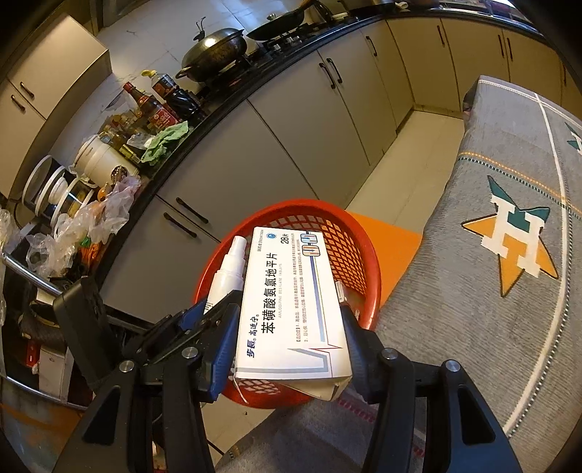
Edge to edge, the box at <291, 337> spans 50 mm.
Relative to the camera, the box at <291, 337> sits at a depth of 97 mm.
